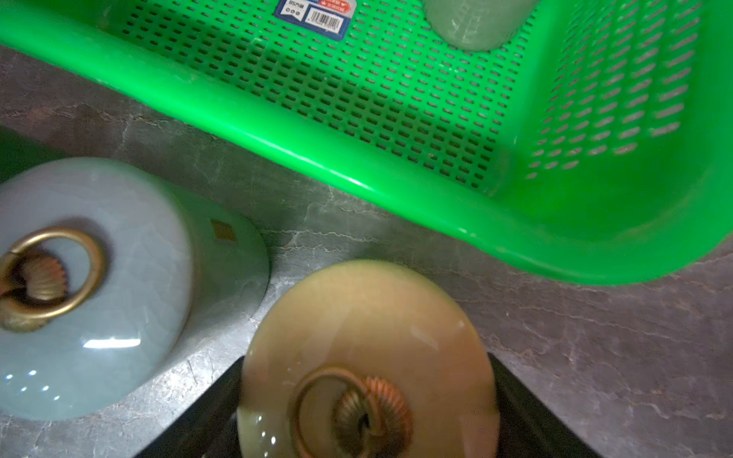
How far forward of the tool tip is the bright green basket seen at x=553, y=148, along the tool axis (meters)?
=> 0.09
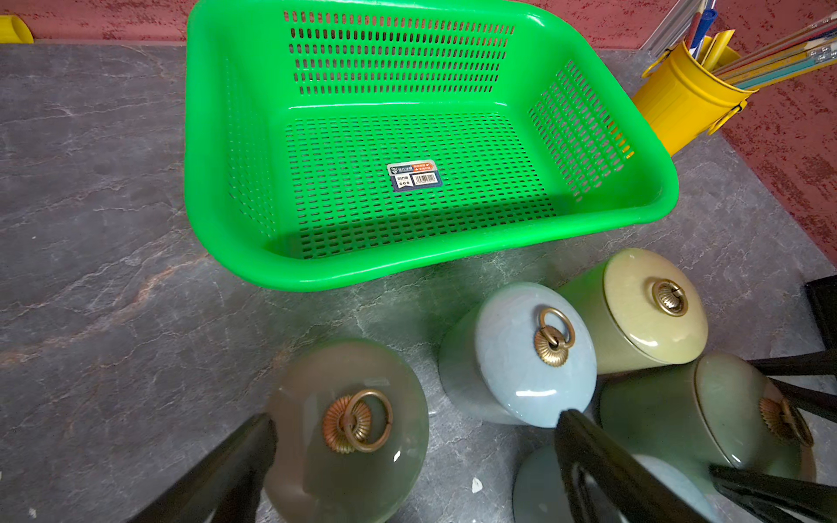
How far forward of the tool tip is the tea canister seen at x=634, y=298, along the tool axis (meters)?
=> 0.10
